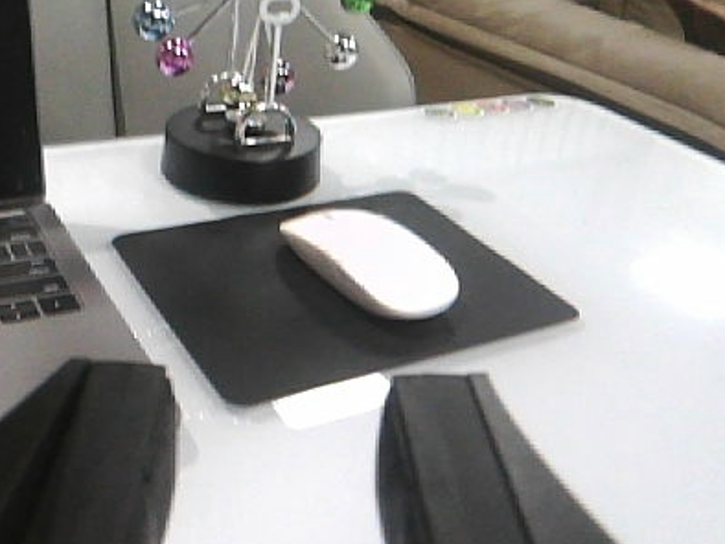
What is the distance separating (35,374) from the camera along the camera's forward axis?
0.376m

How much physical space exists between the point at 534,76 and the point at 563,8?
0.426 feet

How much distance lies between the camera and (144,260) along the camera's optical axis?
1.586ft

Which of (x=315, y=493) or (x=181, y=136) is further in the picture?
(x=181, y=136)

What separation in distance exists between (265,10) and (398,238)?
0.158m

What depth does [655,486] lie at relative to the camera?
0.390m

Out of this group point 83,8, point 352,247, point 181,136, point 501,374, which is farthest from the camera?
point 83,8

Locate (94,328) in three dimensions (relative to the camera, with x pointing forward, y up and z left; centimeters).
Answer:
(41.1, -2.6, 12.3)

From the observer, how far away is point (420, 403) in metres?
0.108

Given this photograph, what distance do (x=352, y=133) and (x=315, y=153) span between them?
114mm

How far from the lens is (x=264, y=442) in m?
0.375

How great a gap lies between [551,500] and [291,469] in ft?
0.923

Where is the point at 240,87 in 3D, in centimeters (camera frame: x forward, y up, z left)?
(56.6, 11.8, 7.8)

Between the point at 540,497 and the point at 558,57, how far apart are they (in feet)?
4.318

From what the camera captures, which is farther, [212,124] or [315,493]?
[212,124]

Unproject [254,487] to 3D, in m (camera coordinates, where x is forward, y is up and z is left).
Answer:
(0.352, -0.083, 0.042)

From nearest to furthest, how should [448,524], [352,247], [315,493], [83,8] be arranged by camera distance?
[448,524] → [315,493] → [352,247] → [83,8]

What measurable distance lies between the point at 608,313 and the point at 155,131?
452 mm

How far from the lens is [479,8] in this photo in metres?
1.463

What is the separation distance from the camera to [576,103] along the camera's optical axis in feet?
2.705

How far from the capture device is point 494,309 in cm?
48.9

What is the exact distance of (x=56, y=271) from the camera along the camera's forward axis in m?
0.446

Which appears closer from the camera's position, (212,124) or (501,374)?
(501,374)
